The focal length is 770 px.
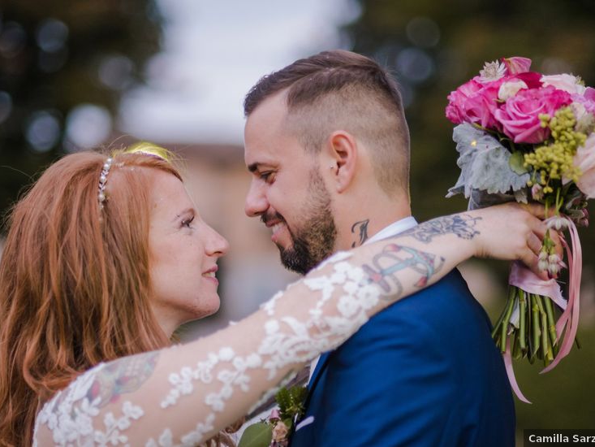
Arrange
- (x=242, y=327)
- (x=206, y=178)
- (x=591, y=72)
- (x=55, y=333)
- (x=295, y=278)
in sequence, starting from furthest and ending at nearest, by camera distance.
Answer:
(x=206, y=178)
(x=295, y=278)
(x=591, y=72)
(x=55, y=333)
(x=242, y=327)

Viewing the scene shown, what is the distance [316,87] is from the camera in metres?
3.24

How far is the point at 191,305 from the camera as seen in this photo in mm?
3282

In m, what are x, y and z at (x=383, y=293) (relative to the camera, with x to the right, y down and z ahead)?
(0.28, 0.23, 2.56)

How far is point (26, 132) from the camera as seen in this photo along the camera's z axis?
917 inches

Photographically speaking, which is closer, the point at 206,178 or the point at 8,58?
the point at 8,58

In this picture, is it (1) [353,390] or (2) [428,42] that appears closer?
(1) [353,390]

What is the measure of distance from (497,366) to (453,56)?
814 inches

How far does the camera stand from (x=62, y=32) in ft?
75.7

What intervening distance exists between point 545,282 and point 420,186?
20046mm

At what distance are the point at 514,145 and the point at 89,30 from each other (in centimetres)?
2187

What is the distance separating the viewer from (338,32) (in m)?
28.6

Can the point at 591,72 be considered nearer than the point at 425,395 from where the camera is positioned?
No

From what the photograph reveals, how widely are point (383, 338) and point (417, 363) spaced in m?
0.14

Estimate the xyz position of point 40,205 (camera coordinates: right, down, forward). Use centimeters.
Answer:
(-105, -7, 317)

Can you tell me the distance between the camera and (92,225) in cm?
310

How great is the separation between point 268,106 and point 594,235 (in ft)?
58.1

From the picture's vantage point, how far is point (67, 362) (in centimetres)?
297

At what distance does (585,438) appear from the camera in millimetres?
10206

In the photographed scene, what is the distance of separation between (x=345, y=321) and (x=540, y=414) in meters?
10.3

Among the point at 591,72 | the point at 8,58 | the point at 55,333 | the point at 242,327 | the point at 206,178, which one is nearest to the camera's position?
the point at 242,327

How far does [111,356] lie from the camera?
2982 millimetres

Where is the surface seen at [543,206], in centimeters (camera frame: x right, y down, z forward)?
(92, -6, 291)
